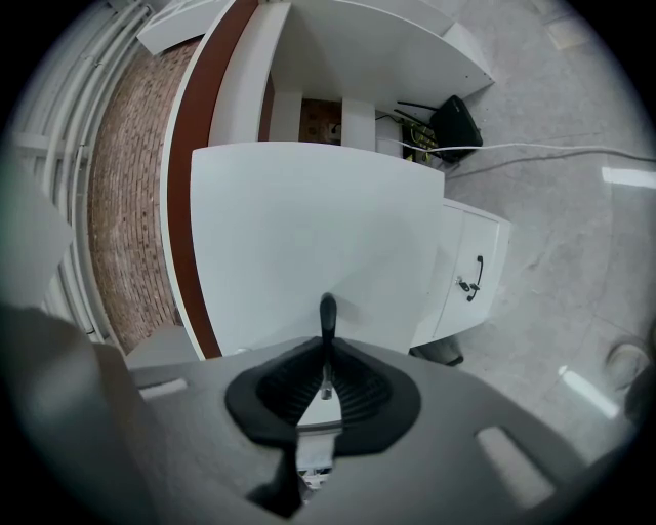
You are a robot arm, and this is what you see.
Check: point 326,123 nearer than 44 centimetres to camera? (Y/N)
N

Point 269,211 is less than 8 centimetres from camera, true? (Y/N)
N

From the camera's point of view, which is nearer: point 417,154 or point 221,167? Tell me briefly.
Point 221,167, it seems.

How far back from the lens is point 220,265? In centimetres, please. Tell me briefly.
10.2 centimetres.

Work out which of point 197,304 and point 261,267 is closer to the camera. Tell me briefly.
Point 261,267 is closer to the camera.

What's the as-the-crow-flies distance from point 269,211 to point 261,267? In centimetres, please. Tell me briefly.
Estimated: 3.9 centimetres.

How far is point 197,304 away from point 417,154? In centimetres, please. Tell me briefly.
Close to 101.7 centimetres.

